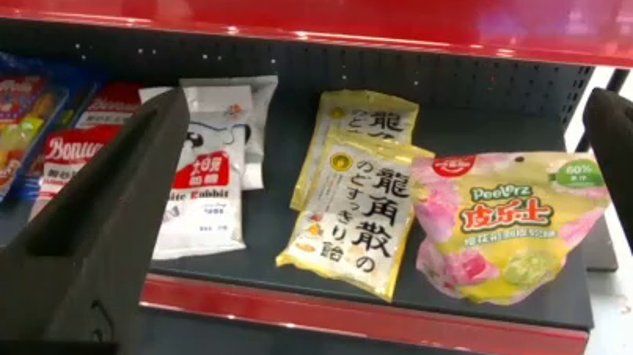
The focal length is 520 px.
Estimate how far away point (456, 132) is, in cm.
70.4
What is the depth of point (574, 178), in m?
0.421
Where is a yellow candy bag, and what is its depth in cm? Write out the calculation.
Position in the image: (357, 217)
Opposite edges: (309, 193), (409, 226)
Span in the image = √((409 − 309)² + (226 − 193)²) = 105 px
Physical span ≈ 12.1 cm
Distance from the camera = focal length × physical span ÷ span in the image = 520 × 12.1 ÷ 105 = 59.9 cm
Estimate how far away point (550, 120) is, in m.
0.716
